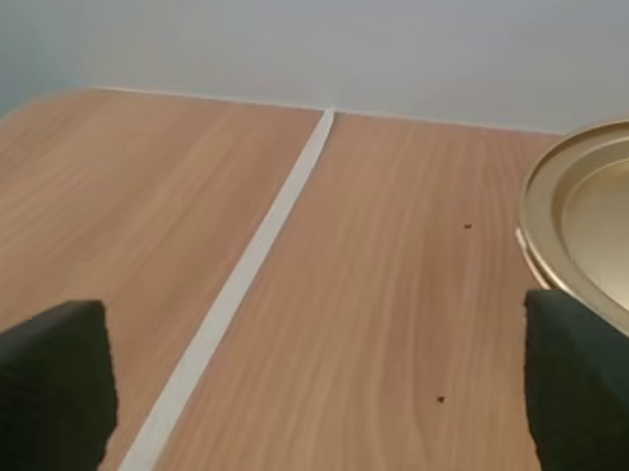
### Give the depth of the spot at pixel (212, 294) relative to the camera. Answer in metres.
It's roughly 0.360 metres from the lens.

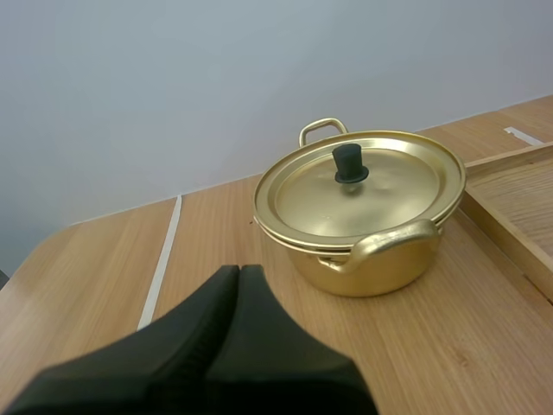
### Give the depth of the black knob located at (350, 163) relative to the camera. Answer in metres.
It's roughly 0.263 metres from the lens.

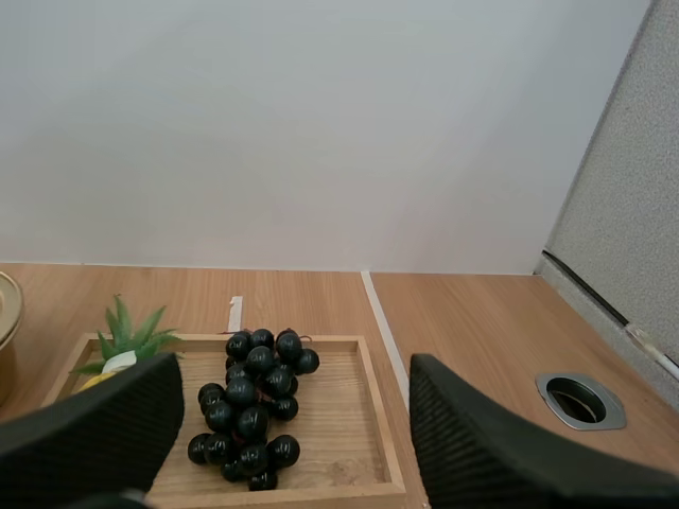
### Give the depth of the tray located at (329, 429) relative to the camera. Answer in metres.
It's roughly 0.336 metres from the lens.

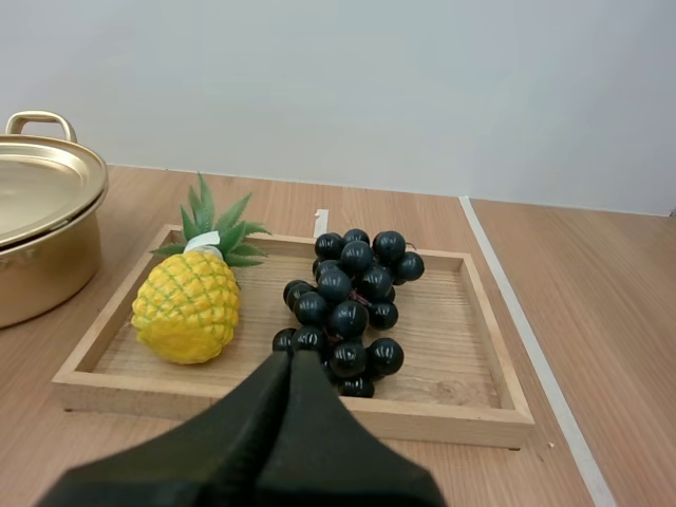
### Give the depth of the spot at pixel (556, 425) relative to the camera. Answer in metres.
It's roughly 0.250 metres from the lens.

